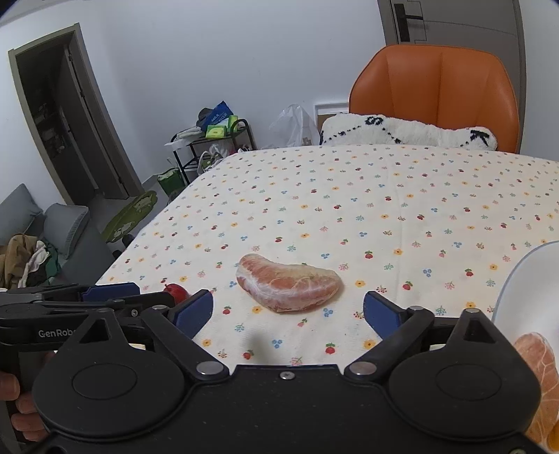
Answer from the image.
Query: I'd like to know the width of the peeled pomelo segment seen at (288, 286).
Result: 38 millimetres.
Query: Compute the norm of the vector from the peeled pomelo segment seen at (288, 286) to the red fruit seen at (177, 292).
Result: 98 millimetres.
